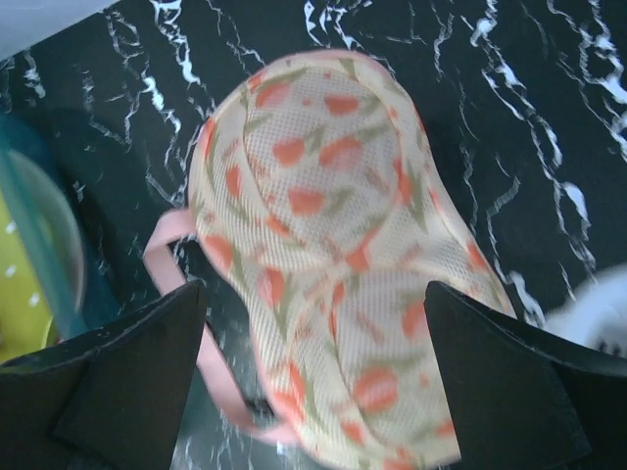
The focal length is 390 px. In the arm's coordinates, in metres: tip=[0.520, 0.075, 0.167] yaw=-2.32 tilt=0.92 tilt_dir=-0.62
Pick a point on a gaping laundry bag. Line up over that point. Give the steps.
Gaping laundry bag: pixel (320, 211)
Going straight down, the gripper lands at: (341, 274)
Offset right in the image ~ -0.011 m
Offset up in the image ~ 0.041 m
Image right, in the arm's axes = (cos(yaw), sin(yaw)) = (cos(-2.32), sin(-2.32)) = (-0.681, -0.732)
Image up, in the arm's axes = (-sin(yaw), cos(yaw)) = (0.732, -0.681)
Move = offset right * image right + offset up * image up = -0.011 * (-0.681, -0.732) + 0.041 * (0.732, -0.681) = (0.038, -0.020) m
New position = tip + move = (0.520, 0.075) + (0.038, -0.020) = (0.558, 0.055) m
Length of the move = sqrt(0.038**2 + (-0.020)**2) = 0.043 m
Lined up before moving (within 0.02 m)? 0.043 >= 0.02, so no
